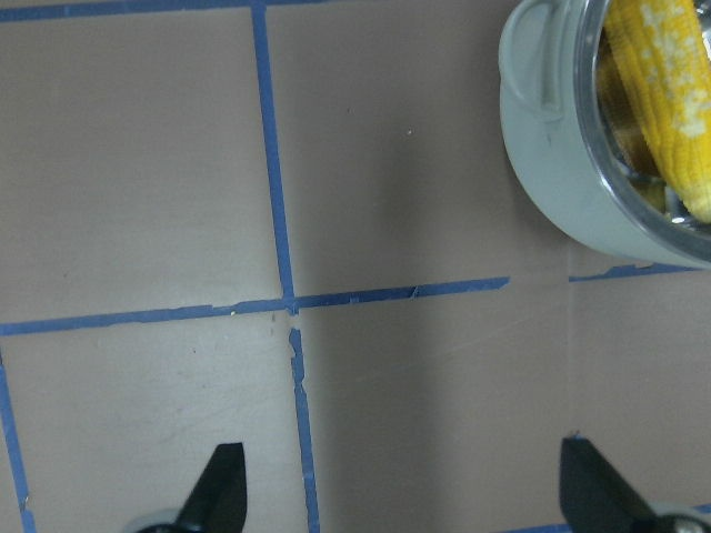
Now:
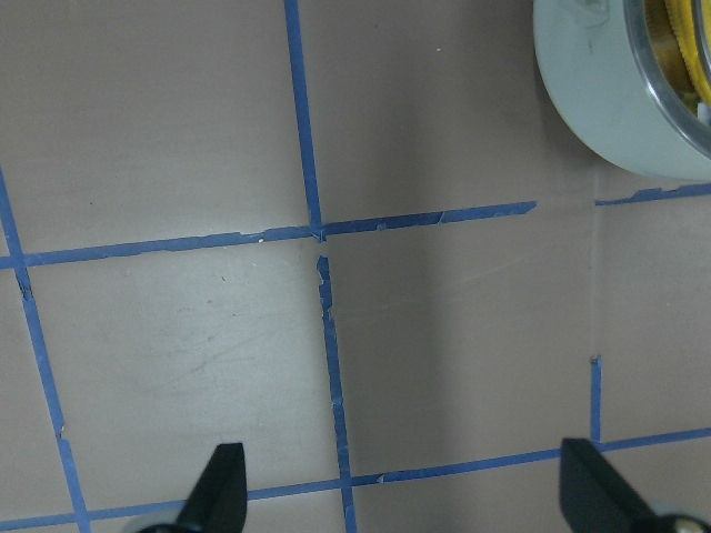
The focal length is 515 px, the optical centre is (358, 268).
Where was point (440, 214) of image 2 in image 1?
[413, 289]
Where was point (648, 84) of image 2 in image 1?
[604, 182]
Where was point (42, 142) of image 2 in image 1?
[19, 215]
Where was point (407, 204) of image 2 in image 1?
[380, 279]
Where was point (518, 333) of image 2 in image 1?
[493, 408]
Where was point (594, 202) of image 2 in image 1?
[568, 278]
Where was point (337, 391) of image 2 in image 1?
[308, 465]
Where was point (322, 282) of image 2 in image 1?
[294, 355]
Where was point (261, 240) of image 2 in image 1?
[233, 312]
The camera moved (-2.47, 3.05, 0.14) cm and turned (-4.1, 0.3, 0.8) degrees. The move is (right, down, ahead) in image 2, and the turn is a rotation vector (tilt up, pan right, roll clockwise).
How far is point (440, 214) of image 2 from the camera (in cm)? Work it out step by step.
Same point in image 1: (413, 289)
Lens distortion: small
Corrected for the turn = (413, 289) rotated by (4.1, -0.3, -0.8) degrees = (410, 251)
Disparity in y = 251 - 214 = 37 px
Pixels from centre = 251 - 268 = -17 px
Depth = (focal length · move down - pixels from centre · move ahead) / disparity = (515 · 3.05 - (-17) · 0.14) / 37 = (1570.75 - (-2.38)) / 37 = 1573.13 / 37 = 42.5 cm
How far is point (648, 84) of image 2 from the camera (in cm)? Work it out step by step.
Same point in image 1: (604, 182)
Lens distortion: small
Corrected for the turn = (604, 182) rotated by (4.1, -0.3, -0.8) degrees = (603, 140)
Disparity in y = 140 - 84 = 56 px
Pixels from centre = 140 - 268 = -128 px
Depth = (focal length · move down - pixels from centre · move ahead) / disparity = (515 · 3.05 - (-128) · 0.14) / 56 = (1570.75 - (-17.92)) / 56 = 1588.67 / 56 = 28.4 cm
